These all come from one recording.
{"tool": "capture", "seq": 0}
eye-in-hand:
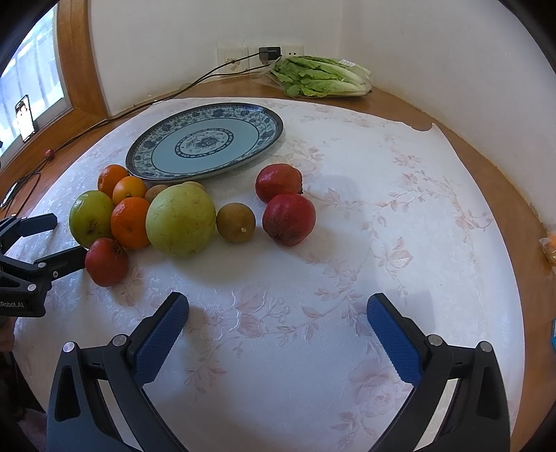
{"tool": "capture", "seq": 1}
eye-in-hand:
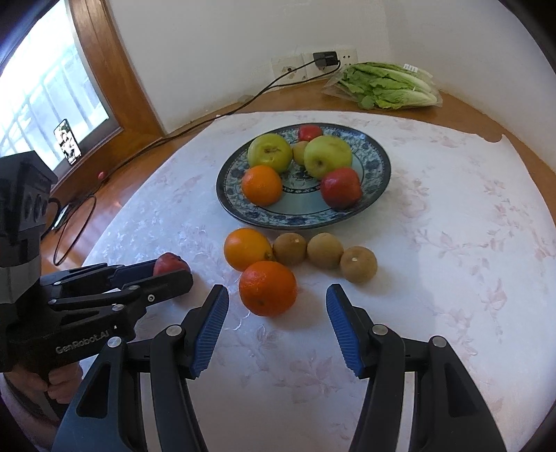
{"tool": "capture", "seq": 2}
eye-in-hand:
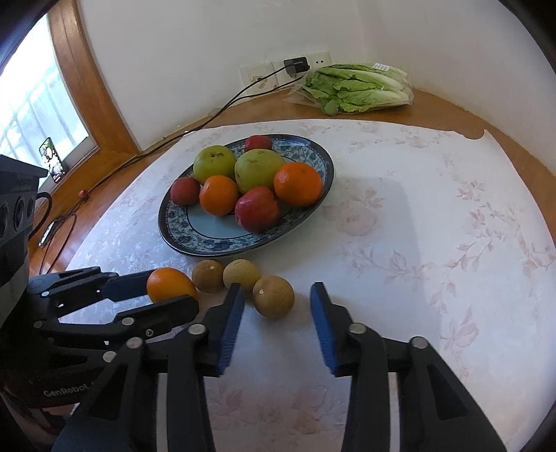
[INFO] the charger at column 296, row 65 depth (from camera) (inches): 15.7
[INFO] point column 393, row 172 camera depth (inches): 7.2
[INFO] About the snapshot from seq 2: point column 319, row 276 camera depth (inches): 5.3
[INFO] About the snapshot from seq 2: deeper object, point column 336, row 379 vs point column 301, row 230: point column 301, row 230
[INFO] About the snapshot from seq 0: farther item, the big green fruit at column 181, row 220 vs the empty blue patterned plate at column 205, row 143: empty blue patterned plate
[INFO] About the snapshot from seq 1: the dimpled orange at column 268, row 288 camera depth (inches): 4.7
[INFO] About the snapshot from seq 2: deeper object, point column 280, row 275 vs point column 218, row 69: point column 218, row 69
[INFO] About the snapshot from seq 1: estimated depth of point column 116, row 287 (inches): 5.2
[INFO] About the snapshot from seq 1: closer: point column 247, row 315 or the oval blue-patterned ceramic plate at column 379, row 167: point column 247, row 315
